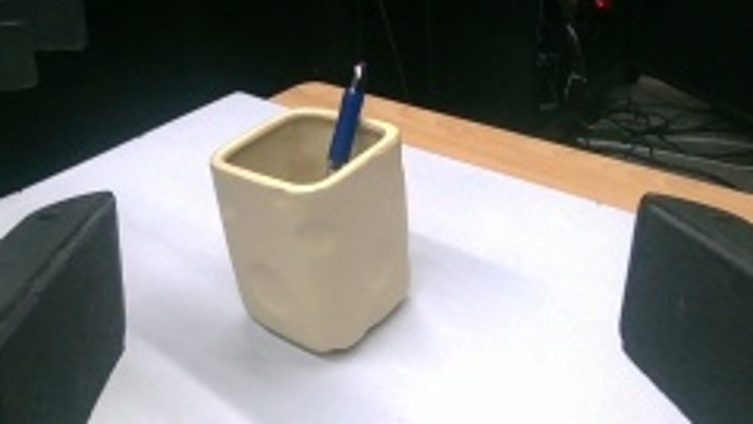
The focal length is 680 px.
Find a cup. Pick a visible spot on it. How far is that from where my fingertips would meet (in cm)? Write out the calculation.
Where the fingertips would meet: at (351, 227), depth ≈ 11.2 cm
Cup: at (315, 237), depth ≈ 32.6 cm
Forward = object depth - fingertip depth = 32.6 - 11.2 = 21.4 cm
Right of the fingertips ≈ -0.1 cm
Down from the fingertips ≈ 1.7 cm
Straight-line distance = sqrt(forward^2 + right^2 + down^2) = sqrt(21.4^2 + (-0.1)^2 + 1.7^2) = 21.5 cm
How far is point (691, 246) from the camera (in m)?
0.082
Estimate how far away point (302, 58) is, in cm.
160.6
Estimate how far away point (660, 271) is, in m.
0.088
